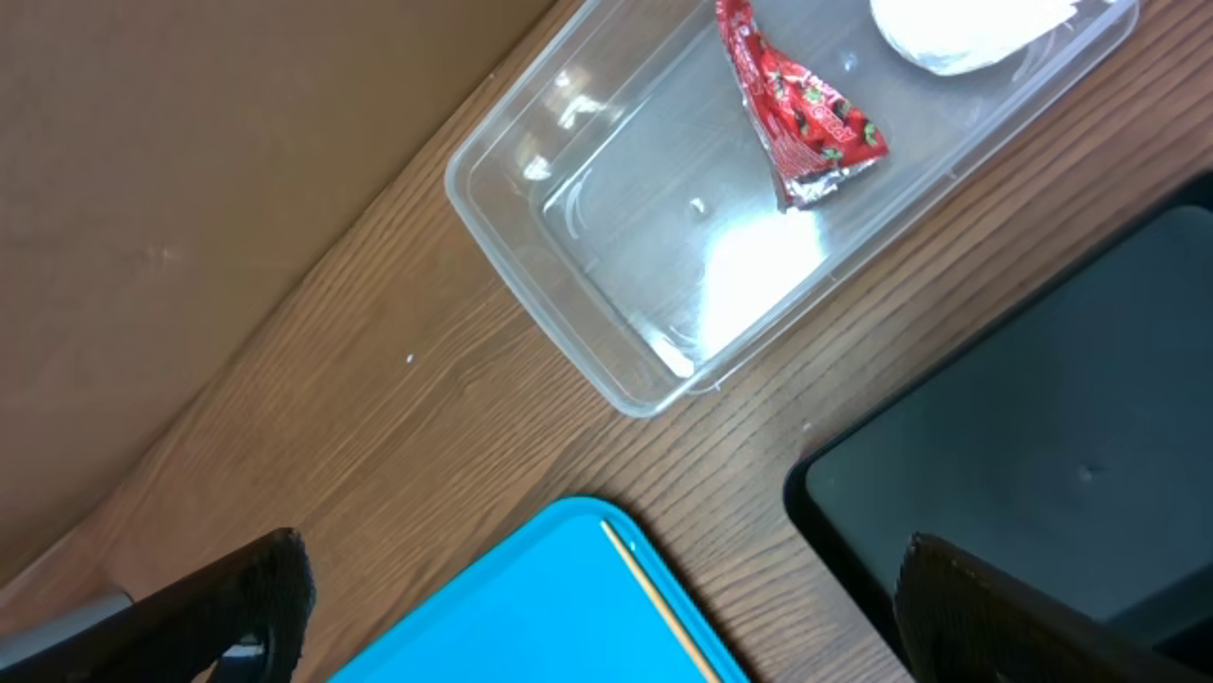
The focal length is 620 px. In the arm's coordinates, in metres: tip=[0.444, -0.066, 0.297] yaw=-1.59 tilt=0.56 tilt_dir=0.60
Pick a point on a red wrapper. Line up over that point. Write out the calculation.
Red wrapper: pixel (823, 141)
Spot straight below the gripper: (772, 403)
Error right in the image ≈ 0.032 m
Error up in the image ≈ 0.157 m
Image right, in the arm's axes = (cos(yaw), sin(yaw)) = (cos(-1.59), sin(-1.59)) = (-0.019, -1.000)
Image up, in the arm's axes = (-sin(yaw), cos(yaw)) = (1.000, -0.019)
Move = error right × image right + error up × image up = 0.032 × (-0.019, -1.000) + 0.157 × (1.000, -0.019) = (0.156, -0.035) m
New position = tip + move = (0.444, -0.066) + (0.156, -0.035) = (0.600, -0.101) m
Distance to move = √(0.156² + (-0.035)²) = 0.160 m
Lined up before the move (within 0.02 m)? 0.160 ≥ 0.02, so no
